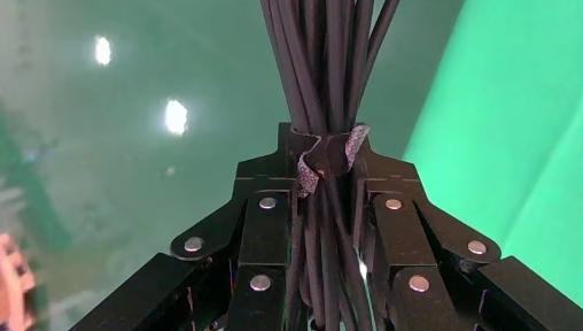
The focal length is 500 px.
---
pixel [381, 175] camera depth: 141 mm
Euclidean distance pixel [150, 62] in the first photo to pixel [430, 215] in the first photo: 685 mm
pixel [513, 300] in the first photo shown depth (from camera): 95 mm
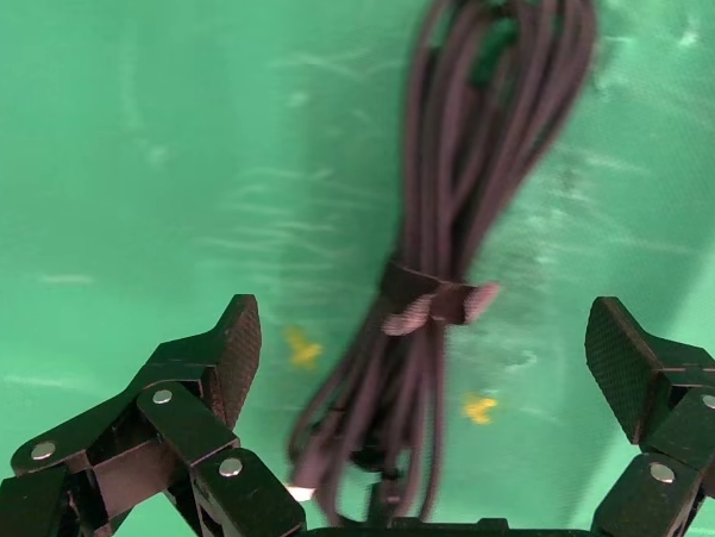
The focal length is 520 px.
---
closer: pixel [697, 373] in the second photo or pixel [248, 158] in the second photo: pixel [697, 373] in the second photo
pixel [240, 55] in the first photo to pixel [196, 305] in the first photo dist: 524 mm
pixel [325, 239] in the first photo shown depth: 151 mm
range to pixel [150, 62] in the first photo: 740 mm
